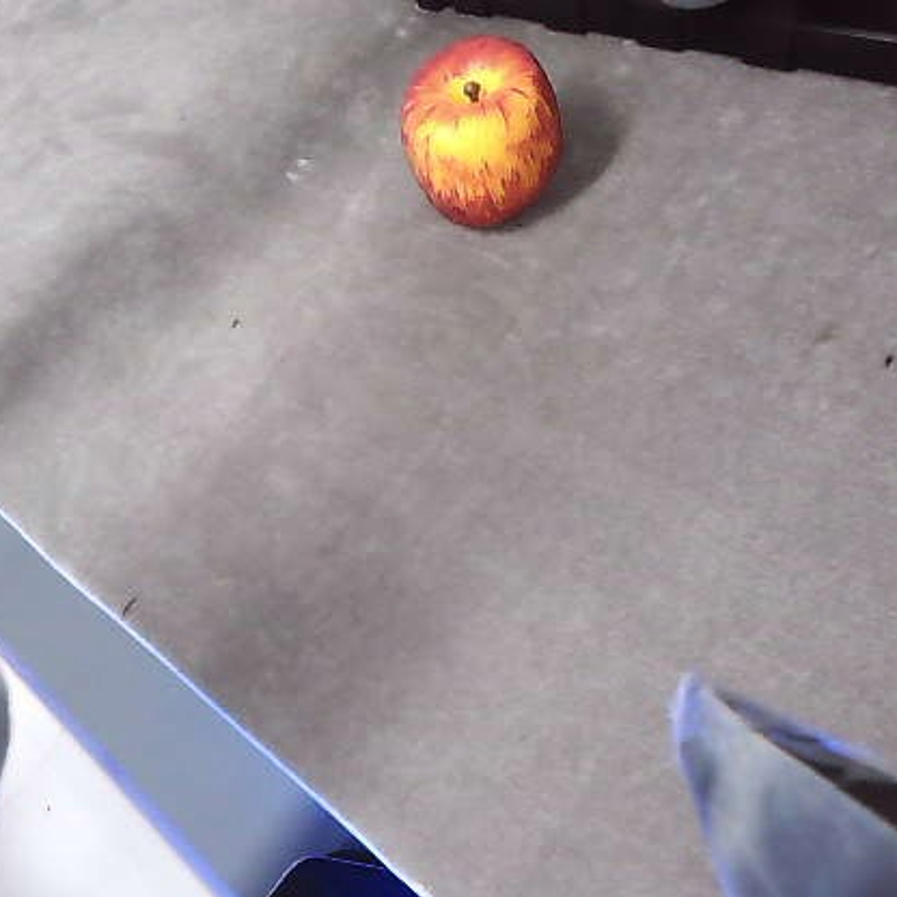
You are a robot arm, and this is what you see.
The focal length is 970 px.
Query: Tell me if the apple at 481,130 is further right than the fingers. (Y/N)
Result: Y
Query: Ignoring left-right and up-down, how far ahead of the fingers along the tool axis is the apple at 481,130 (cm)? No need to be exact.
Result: 32
